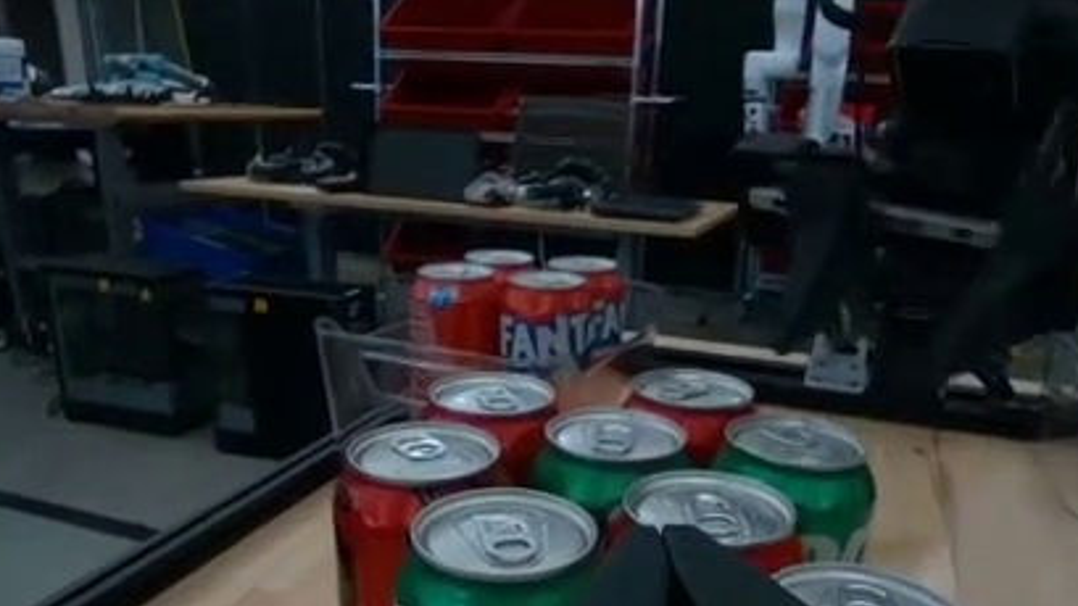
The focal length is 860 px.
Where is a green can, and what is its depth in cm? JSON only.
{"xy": [794, 451], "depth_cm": 32.0}
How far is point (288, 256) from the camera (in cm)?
350.7
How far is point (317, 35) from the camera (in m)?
4.185
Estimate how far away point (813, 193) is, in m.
0.349
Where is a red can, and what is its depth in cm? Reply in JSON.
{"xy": [702, 399], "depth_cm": 37.4}
